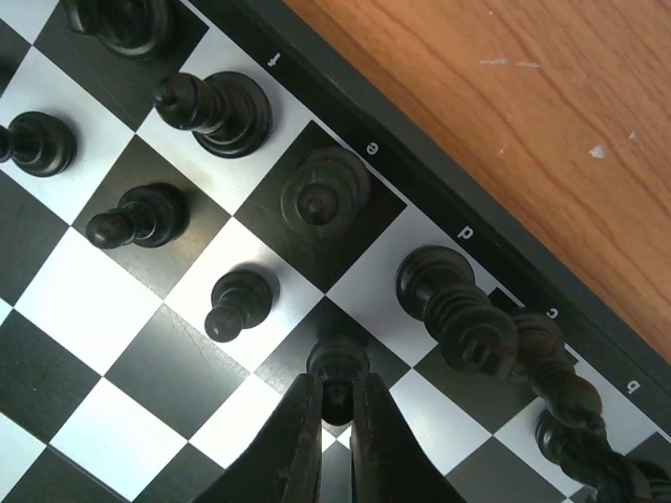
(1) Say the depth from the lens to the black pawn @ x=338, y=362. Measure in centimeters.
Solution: 9.8cm.
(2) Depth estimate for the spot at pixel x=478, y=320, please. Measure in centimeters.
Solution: 6.7cm.
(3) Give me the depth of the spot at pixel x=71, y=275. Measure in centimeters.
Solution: 11.1cm.
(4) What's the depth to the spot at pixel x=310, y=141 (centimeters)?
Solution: 10.0cm.
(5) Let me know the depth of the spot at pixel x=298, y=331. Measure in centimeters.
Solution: 11.1cm.
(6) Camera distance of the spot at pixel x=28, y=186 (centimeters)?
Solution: 10.7cm.
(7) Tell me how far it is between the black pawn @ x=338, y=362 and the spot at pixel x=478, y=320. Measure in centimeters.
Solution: 4.2cm.
